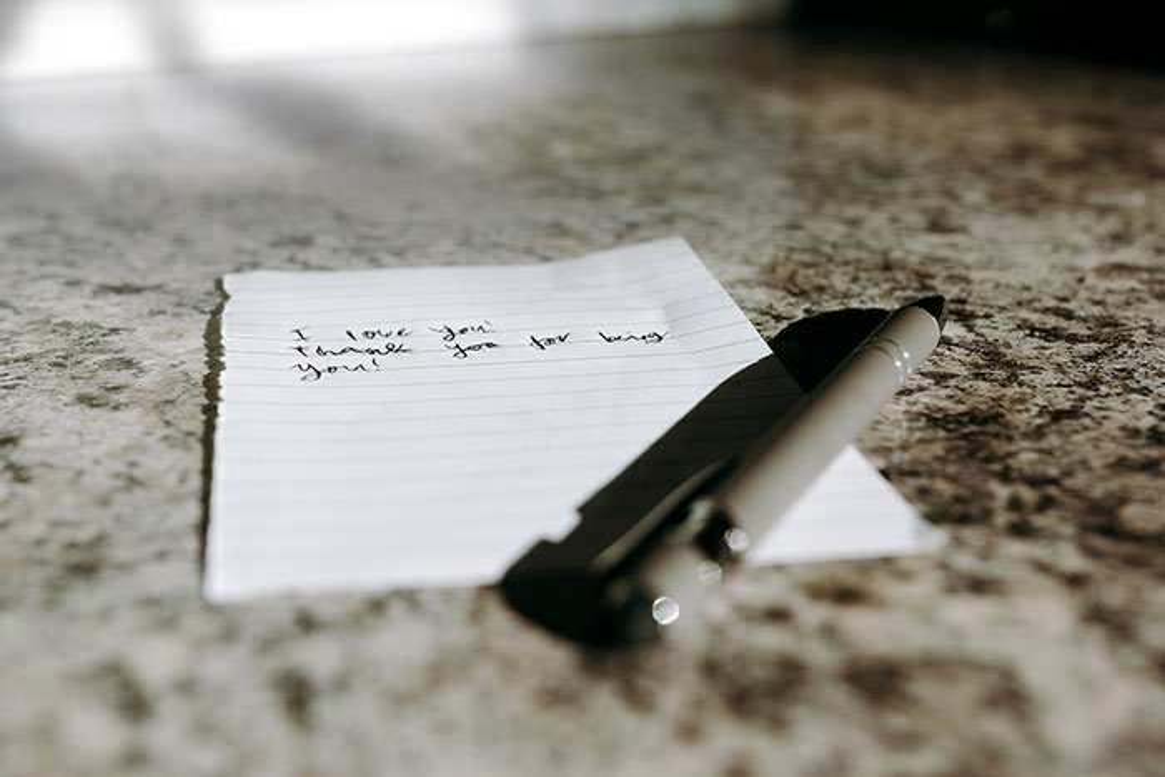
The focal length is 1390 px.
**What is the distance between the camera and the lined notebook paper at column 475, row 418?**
about 0.266 m

